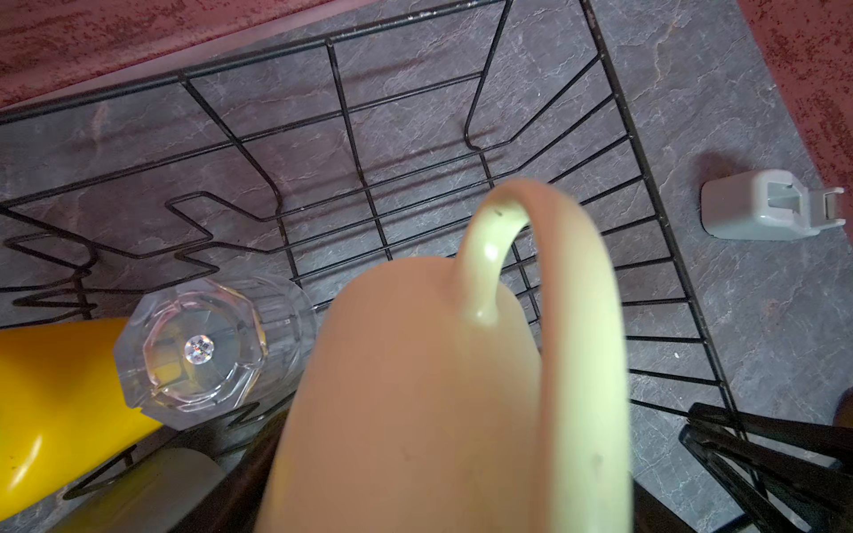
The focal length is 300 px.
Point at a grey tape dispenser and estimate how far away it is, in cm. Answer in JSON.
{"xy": [761, 208], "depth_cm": 28.1}
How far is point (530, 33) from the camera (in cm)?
31.7
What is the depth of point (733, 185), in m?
0.300
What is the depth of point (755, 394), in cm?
31.9
